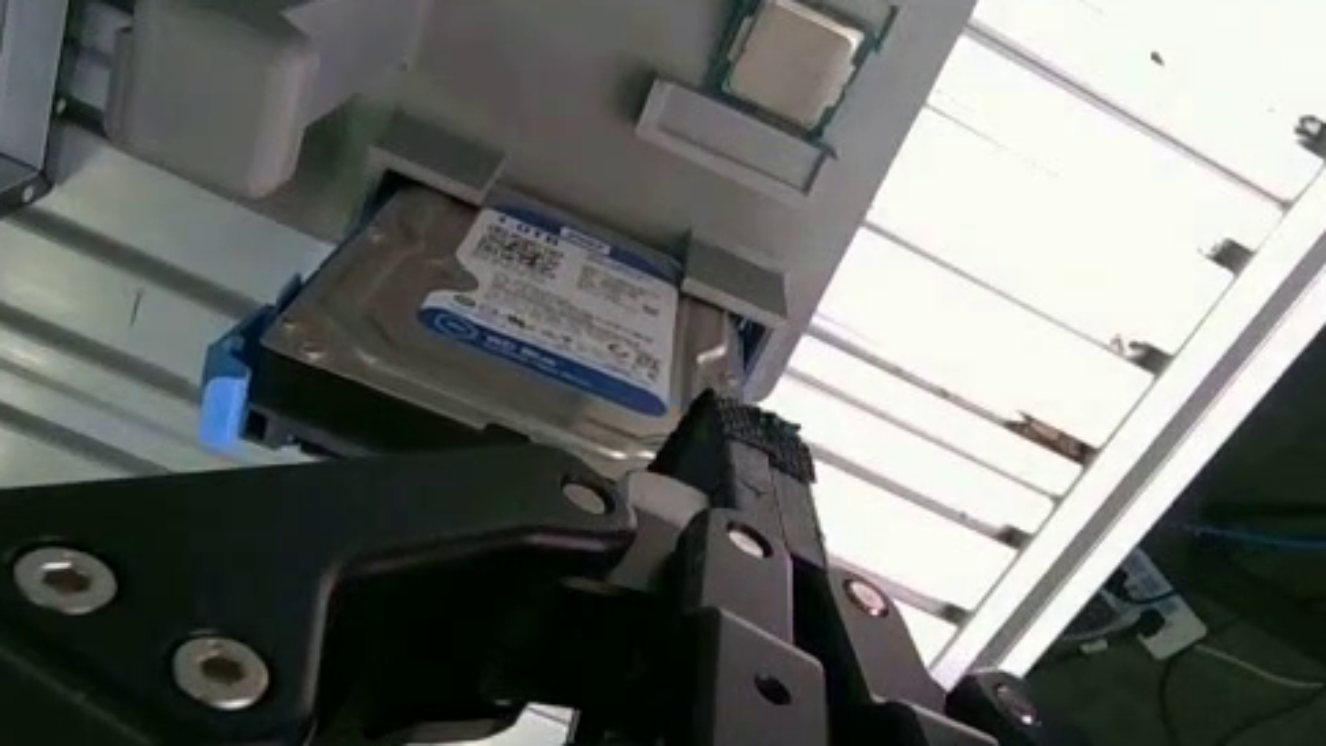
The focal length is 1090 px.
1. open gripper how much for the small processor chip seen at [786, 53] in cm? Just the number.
3.2
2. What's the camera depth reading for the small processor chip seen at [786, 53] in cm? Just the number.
30.0
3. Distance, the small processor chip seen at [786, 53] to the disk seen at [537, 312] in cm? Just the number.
11.0
